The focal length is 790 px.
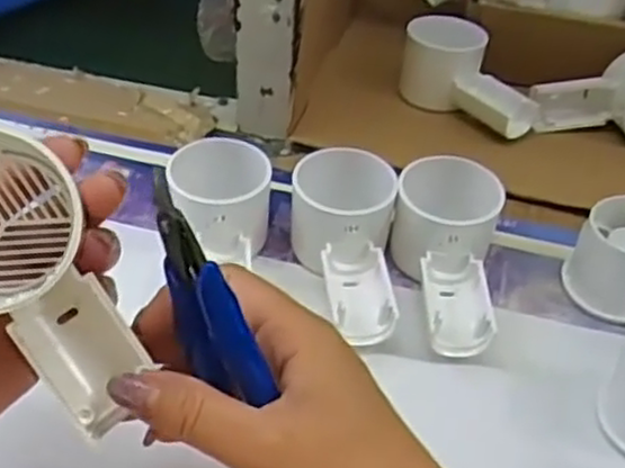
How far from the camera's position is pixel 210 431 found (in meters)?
0.260

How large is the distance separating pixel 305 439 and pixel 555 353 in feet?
0.659

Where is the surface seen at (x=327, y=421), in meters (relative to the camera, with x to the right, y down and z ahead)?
(0.005, 0.063, 0.266)

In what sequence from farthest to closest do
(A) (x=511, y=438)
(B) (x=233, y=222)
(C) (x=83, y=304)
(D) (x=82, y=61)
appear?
(D) (x=82, y=61), (B) (x=233, y=222), (A) (x=511, y=438), (C) (x=83, y=304)

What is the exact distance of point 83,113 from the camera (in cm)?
57.6

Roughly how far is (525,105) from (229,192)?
0.240 m

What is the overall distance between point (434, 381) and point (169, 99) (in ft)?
0.996

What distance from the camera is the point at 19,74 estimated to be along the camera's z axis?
0.611 meters

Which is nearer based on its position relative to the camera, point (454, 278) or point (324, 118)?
point (454, 278)

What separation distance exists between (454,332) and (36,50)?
449 mm

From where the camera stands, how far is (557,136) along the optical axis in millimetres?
576

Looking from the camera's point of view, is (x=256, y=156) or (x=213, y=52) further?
(x=213, y=52)

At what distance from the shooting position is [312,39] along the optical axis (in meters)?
0.655

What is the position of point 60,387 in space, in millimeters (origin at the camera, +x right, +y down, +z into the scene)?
(-88, 54, 274)

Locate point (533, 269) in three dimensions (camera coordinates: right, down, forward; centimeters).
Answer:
(13.3, 2.1, 48.0)

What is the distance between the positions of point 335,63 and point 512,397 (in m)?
0.333

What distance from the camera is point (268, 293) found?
0.953ft

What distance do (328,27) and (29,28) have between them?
0.259 metres

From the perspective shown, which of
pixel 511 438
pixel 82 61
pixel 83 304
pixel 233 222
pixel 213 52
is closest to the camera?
pixel 83 304

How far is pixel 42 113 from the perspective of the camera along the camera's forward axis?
1.885ft

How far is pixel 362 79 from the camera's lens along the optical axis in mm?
629

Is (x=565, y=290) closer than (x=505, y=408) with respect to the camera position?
No

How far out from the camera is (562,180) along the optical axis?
531mm
